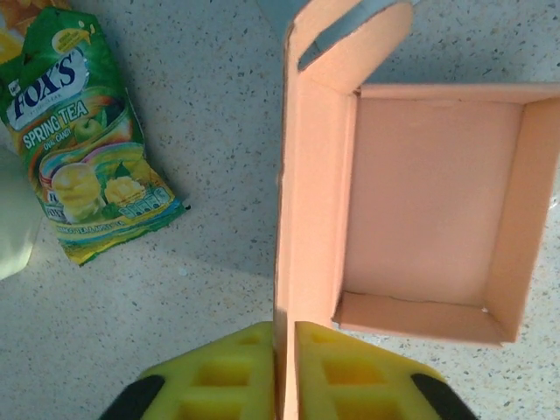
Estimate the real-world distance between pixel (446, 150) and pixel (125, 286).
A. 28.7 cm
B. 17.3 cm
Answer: A. 28.7 cm
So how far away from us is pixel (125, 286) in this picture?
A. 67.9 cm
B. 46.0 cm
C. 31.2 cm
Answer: C. 31.2 cm
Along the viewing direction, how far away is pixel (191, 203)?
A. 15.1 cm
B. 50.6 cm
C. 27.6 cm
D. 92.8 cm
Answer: C. 27.6 cm
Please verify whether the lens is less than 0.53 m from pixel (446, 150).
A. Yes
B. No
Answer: A. Yes
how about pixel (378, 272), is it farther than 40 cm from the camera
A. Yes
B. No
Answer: B. No
